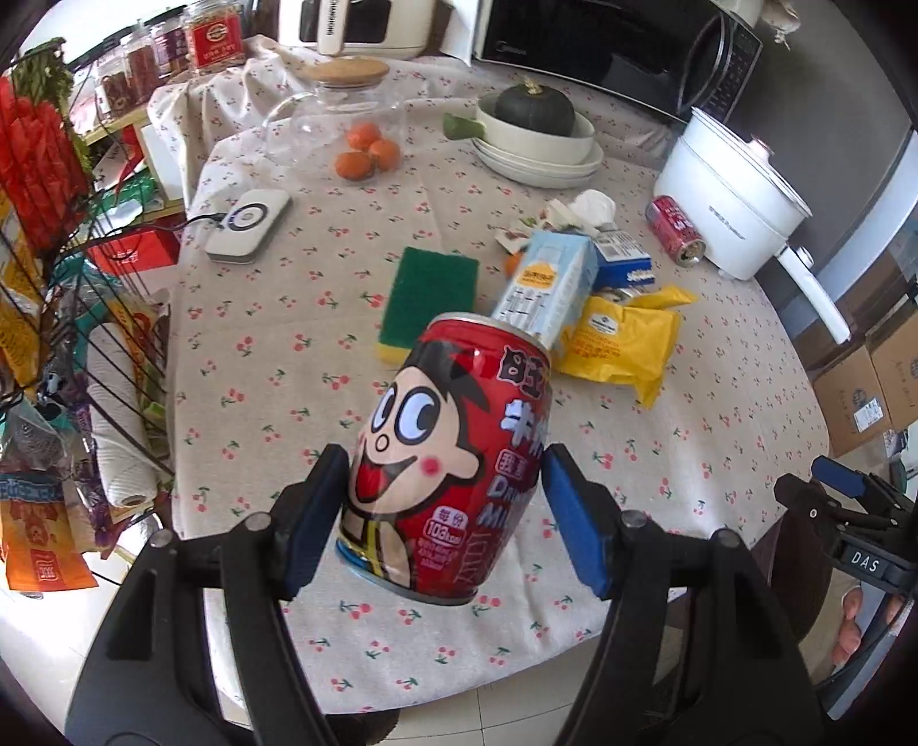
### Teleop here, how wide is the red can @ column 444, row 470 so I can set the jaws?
2.1 inches

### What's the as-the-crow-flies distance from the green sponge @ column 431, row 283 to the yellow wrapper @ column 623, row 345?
5.9 inches

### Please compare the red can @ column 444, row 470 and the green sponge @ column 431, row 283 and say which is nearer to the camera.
The red can

